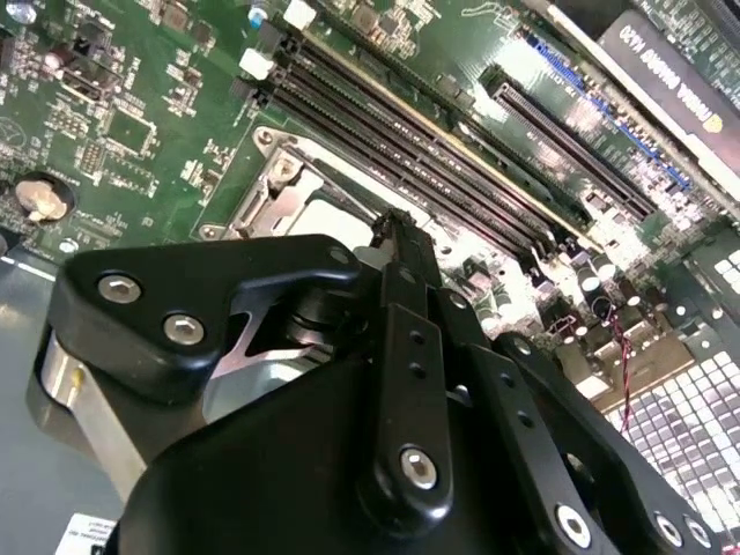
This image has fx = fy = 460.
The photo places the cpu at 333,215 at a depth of 19.6 centimeters.
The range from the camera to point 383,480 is 6.1 centimeters.
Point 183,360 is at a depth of 7.0 centimeters.
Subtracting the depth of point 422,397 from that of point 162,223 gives 13.1 centimeters.
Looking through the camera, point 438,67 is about 16.6 centimeters away.
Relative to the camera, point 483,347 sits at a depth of 11.2 centimeters.
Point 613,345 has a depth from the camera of 23.7 centimeters.
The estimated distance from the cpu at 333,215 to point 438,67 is 7.1 centimeters.
